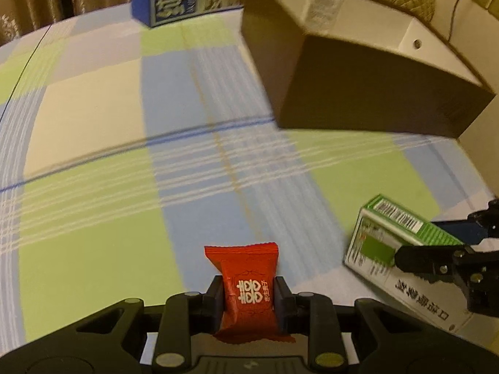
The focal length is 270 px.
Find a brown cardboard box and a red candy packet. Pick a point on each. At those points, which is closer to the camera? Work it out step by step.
Brown cardboard box: at (363, 75), depth ~ 22.9 cm
Red candy packet: at (248, 268), depth ~ 15.2 cm
Comparison: 15.2 < 22.9
Answer: red candy packet
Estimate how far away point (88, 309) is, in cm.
17.6
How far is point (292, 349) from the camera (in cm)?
17.7
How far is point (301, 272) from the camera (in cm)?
21.7
